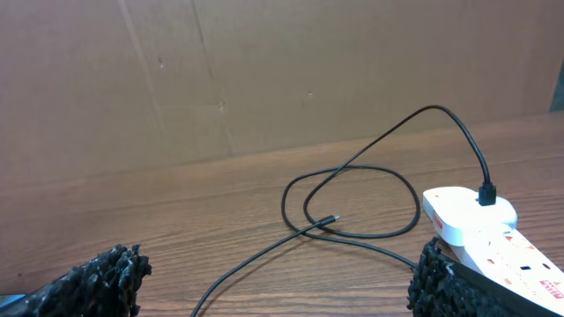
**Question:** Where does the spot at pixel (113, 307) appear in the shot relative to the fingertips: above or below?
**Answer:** below

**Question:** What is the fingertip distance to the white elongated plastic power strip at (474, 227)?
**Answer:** 9.9 inches

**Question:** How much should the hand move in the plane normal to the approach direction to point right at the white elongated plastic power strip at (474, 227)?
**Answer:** 7.1 inches to the right, 3.9 inches down

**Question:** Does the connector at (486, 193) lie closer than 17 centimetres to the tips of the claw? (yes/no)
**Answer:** no

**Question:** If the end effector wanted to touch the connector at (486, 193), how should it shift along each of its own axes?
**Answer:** 7.8 inches to the right, 2.9 inches down, 6.4 inches forward

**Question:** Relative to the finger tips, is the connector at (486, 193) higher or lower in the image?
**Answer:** higher

